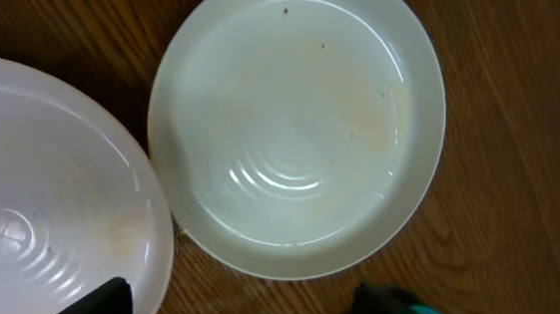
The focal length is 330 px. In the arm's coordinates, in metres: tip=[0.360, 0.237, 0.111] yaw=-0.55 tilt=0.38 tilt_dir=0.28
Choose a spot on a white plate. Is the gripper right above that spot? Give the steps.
White plate: pixel (21, 219)
Where the gripper would land: (193, 203)
Gap right in the picture ≈ -0.097 m
Gap up in the picture ≈ -0.005 m
Picture right, in the arm's axes = (cos(yaw), sin(yaw)) = (cos(-0.55), sin(-0.55)) = (0.853, -0.523)
Picture up, in the arm's axes = (-sin(yaw), cos(yaw)) = (0.523, 0.853)
Move = gap right × picture right + gap up × picture up = -0.097 × (0.853, -0.523) + (-0.005) × (0.523, 0.853) = (-0.085, 0.046) m
Goal = tip + move = (0.360, 0.237) + (-0.085, 0.046) = (0.275, 0.283) m
Distance to move = √((-0.085)² + 0.046²) = 0.097 m
Lined up (within 0.02 m)? 0.097 ≥ 0.02, so no
